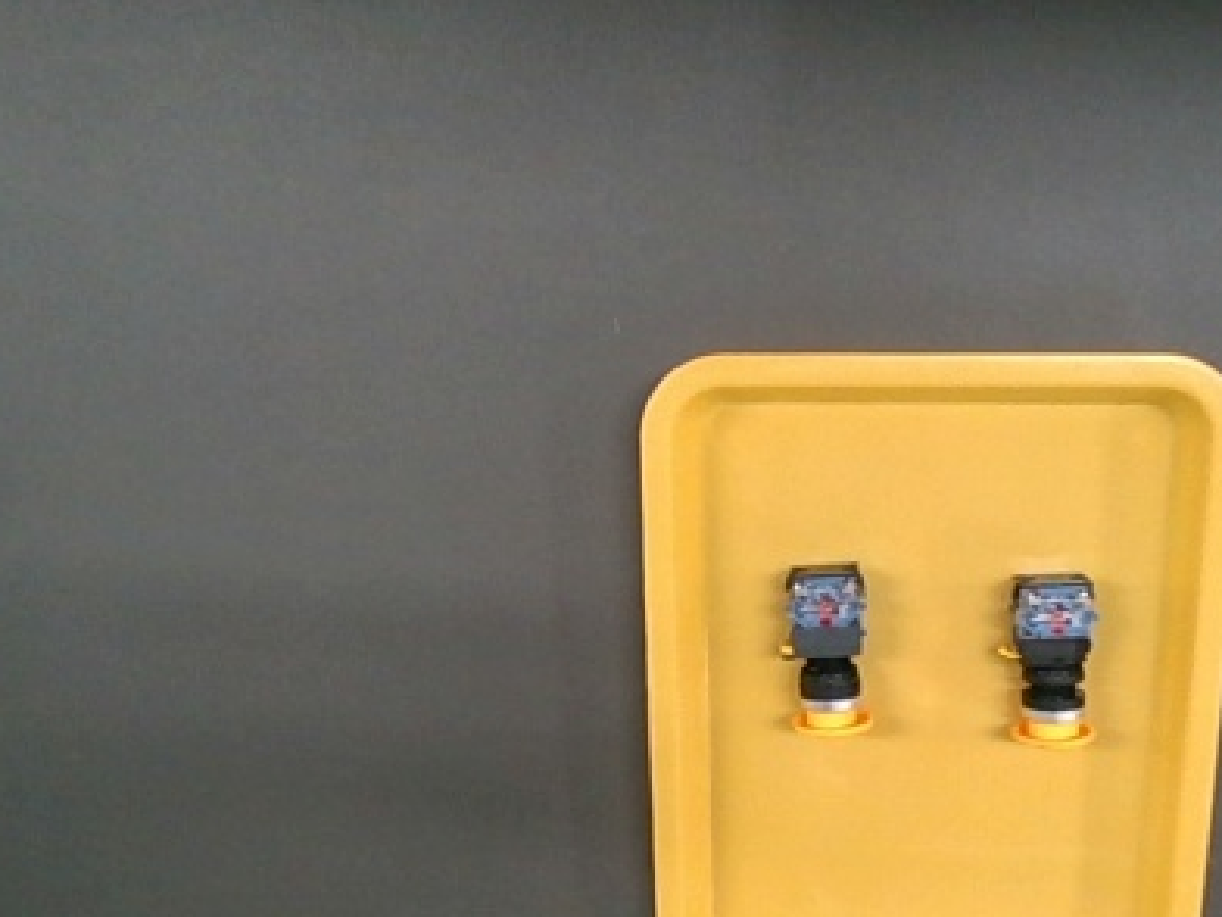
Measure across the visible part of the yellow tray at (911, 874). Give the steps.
Real size: about 26.3 cm
Opposite edges: (649, 695), (1220, 695)
Apparent size = 1220 - 649 = 571 px
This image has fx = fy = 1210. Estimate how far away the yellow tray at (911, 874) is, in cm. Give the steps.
Depth = focal length * real size / apparent size = 1210 * 26.3 / 571 = 55.7 cm
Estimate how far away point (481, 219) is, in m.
0.56
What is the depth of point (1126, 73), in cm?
51.3
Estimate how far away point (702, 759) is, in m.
0.60
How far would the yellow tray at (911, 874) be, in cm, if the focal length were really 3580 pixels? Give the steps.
Depth = focal length * real size / apparent size = 3580 * 26.3 / 571 = 164.9 cm
